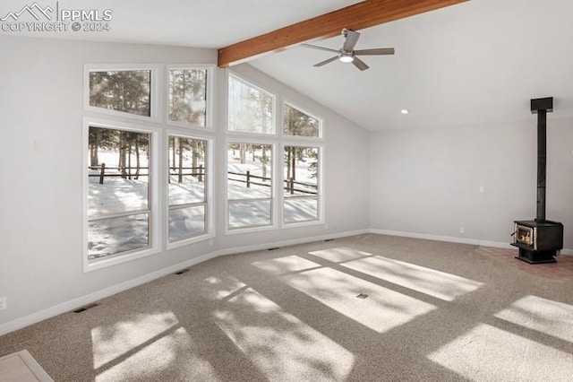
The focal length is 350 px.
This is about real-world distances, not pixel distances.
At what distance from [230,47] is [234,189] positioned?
8.03 feet

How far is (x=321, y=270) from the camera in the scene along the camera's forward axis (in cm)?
535

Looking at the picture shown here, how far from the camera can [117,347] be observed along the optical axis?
2.95 meters

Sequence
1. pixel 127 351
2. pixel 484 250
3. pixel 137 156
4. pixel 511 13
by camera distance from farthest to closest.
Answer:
pixel 484 250, pixel 137 156, pixel 511 13, pixel 127 351

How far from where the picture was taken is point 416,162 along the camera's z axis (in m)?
8.00

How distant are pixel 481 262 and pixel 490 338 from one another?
3.00m

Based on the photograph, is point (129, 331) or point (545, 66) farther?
point (545, 66)

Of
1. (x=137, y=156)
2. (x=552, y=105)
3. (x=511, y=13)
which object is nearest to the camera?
(x=511, y=13)

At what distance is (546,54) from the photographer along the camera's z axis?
4457mm

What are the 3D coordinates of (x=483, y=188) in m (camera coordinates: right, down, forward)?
(4.03, -0.05, 7.08)

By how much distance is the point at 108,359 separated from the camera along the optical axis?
109 inches

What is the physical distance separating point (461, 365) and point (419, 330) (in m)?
0.61

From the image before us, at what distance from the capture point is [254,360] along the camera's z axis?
2.76 m

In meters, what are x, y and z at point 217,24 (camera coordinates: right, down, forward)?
(-0.86, -2.06, 4.29)

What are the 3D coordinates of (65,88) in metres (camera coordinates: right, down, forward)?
(-2.32, -1.08, 3.65)

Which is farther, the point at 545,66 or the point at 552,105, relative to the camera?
the point at 552,105

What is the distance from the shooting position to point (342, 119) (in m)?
8.05

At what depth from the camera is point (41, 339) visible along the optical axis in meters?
3.08

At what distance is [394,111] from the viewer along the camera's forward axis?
7.20m

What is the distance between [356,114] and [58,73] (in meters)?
5.76

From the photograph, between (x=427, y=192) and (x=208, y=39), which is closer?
(x=208, y=39)

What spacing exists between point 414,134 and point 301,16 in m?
4.72

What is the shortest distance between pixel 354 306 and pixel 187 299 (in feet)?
6.38
